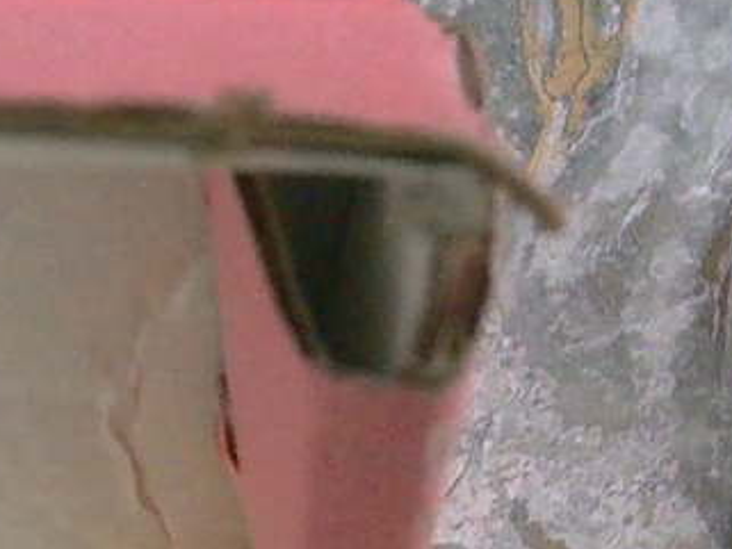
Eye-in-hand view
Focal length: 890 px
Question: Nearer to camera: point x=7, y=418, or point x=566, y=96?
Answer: Point x=7, y=418.

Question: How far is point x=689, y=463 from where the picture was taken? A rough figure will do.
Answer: 14 centimeters.

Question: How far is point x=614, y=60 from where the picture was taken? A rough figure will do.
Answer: 12 centimeters.

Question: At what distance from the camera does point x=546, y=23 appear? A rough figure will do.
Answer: 12 centimeters.

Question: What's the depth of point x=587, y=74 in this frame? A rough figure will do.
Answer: 12 centimeters.

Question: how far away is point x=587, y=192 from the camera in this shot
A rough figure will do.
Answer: 13 centimeters.

